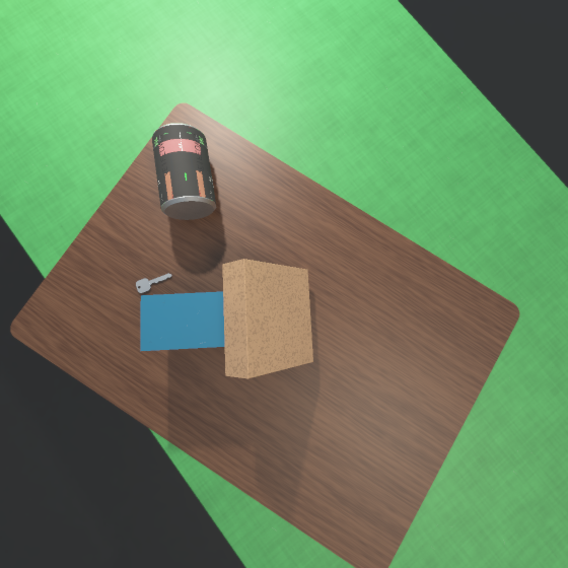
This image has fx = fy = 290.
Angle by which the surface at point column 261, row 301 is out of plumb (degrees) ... 41 deg
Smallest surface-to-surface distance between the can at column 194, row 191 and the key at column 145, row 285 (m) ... 0.080 metres
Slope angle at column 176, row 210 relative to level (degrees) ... 90 deg
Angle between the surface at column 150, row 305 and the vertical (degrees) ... 90 deg
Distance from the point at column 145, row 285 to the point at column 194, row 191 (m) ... 0.158 metres
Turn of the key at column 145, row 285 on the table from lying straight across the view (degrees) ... 22 deg
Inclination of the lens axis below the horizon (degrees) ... 83 deg
